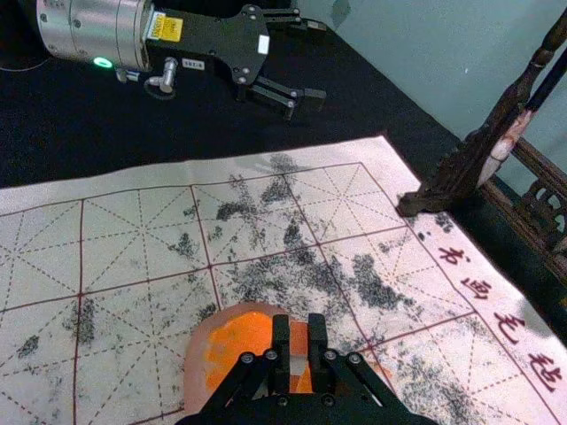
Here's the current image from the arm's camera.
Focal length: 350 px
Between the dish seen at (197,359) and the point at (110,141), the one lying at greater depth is the point at (110,141).
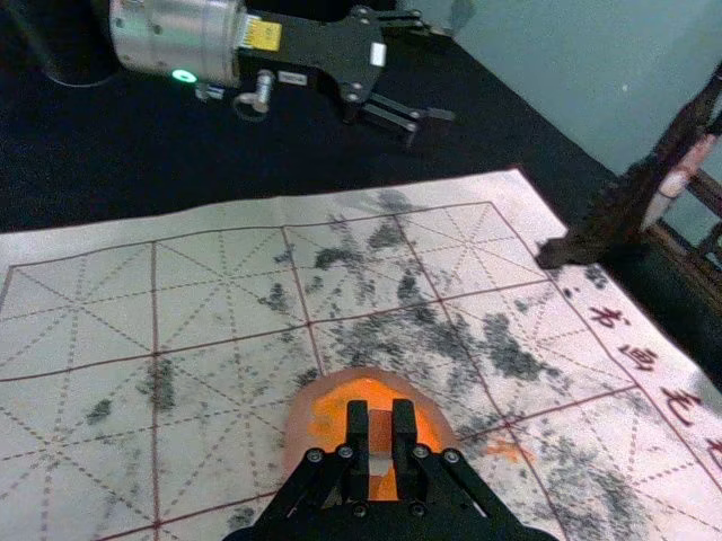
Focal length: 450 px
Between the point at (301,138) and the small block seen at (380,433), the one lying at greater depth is the point at (301,138).
